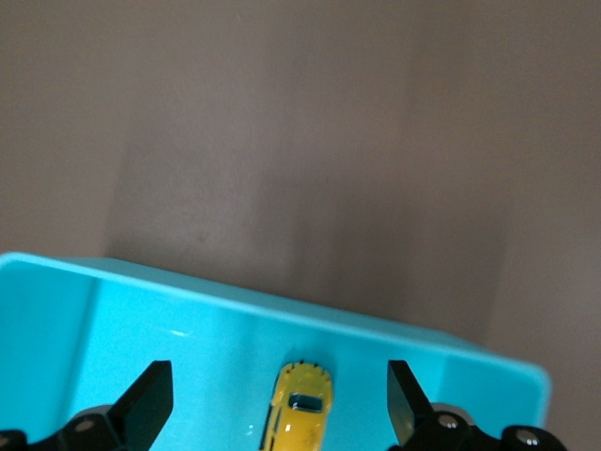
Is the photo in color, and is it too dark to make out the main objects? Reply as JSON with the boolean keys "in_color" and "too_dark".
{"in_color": true, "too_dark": false}
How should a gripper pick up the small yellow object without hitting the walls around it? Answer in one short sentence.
Come straight down from above, close the jaws gently on its two long sides, and lift it straight up.
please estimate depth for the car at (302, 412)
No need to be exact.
0.25 meters
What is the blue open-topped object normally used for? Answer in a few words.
Holding or storing things
